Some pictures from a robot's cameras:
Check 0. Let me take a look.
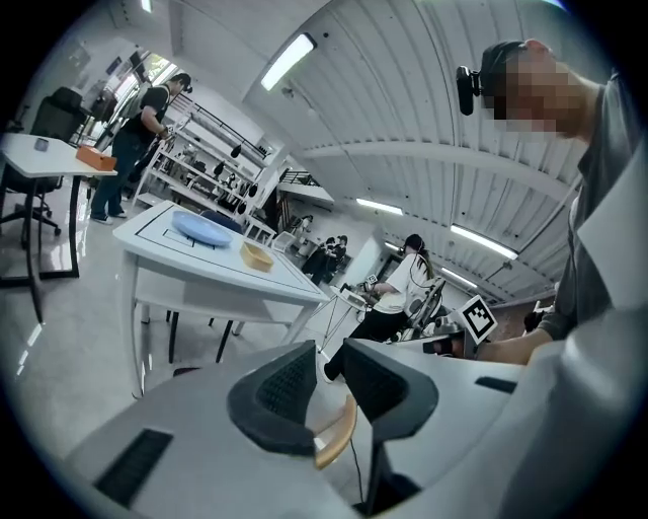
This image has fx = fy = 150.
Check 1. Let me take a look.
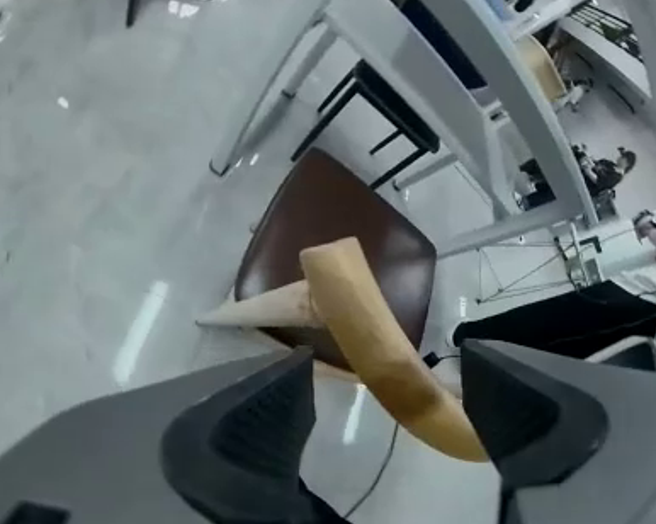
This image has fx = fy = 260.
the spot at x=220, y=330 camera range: 69.9 cm
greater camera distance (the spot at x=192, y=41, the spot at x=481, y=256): The spot at x=481, y=256
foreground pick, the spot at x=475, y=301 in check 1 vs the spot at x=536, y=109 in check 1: The spot at x=536, y=109 in check 1
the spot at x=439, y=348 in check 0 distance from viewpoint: 19.0 cm
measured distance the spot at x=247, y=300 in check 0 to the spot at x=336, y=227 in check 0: 454.4 cm
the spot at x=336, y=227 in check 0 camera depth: 494.8 cm
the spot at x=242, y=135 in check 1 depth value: 61.1 cm
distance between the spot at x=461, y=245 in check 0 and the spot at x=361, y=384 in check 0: 423.8 cm
